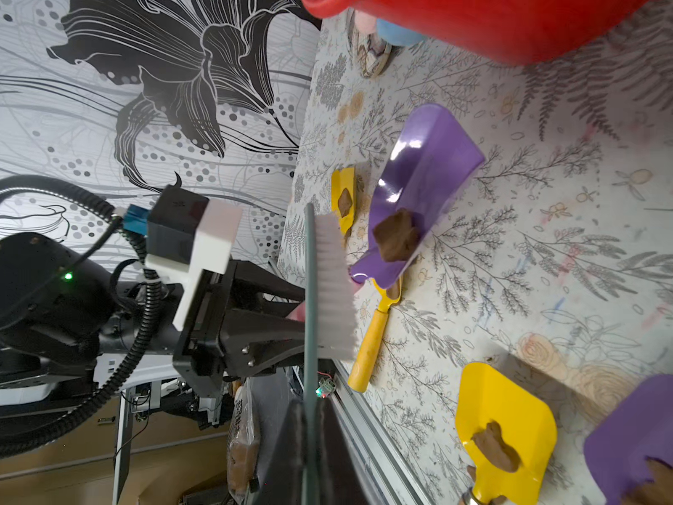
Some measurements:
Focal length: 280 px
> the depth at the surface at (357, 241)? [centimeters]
43.2 centimeters
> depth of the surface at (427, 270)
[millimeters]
317 millimeters
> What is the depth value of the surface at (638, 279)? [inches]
7.3 inches
